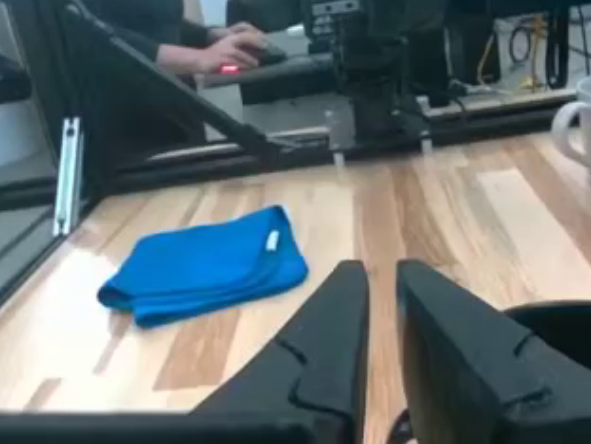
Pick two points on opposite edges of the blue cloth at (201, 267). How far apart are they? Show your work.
True size ≈ 17.0 cm
Endpoints: (99, 294), (296, 244)
Size in the image = √((296 - 99)² + (294 - 244)²) = 203 px
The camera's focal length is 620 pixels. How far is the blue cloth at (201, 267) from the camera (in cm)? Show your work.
Depth = focal length · true size / size in the image = 620 · 17.0 / 203 = 51.9 cm
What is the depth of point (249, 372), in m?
0.07
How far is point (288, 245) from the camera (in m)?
0.55
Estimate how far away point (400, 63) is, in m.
0.73
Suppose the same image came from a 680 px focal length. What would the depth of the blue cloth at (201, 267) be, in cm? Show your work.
Depth = focal length · true size / size in the image = 680 · 17.0 / 203 = 56.9 cm
